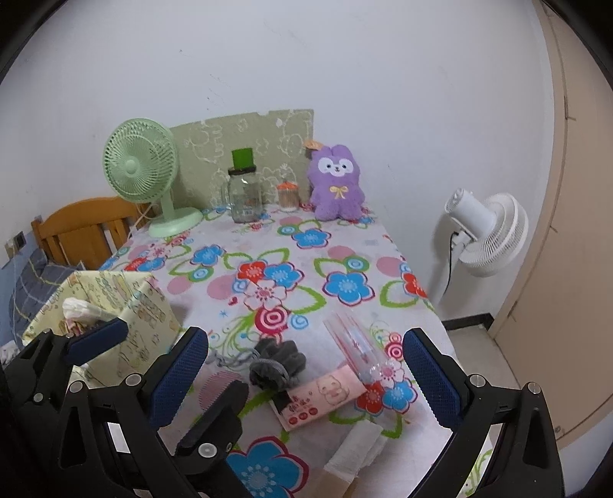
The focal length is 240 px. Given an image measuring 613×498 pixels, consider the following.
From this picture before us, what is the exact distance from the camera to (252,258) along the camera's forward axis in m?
0.443

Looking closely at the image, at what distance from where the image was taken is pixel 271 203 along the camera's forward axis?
0.702m

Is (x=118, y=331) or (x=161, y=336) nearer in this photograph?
(x=118, y=331)

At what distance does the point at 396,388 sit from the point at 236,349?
0.193 m

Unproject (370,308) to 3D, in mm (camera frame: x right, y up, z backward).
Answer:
(93, -66, -322)

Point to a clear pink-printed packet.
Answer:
(360, 345)

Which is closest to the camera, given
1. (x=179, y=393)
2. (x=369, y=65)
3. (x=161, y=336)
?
(x=179, y=393)

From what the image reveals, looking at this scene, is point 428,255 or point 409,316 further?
point 428,255

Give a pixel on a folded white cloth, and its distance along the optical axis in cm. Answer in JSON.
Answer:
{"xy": [360, 444], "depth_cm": 15.5}

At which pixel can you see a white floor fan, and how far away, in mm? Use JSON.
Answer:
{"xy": [486, 234], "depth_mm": 537}

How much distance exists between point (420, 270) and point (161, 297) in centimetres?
87.8

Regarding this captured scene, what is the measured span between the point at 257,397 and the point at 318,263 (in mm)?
258

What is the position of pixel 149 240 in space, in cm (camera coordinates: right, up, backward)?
(-41.8, 6.0, -53.8)

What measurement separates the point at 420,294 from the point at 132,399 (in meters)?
0.377

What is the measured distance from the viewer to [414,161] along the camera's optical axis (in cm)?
62.9

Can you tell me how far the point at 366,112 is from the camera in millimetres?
552

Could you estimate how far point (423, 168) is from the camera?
0.639 m

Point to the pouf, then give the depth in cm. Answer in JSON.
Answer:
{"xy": [276, 364], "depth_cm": 21.4}

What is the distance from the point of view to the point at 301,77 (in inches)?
19.60

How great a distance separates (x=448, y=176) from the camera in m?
0.647

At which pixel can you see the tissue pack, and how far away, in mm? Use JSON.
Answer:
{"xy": [322, 398], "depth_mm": 205}

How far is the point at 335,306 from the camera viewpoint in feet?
1.077
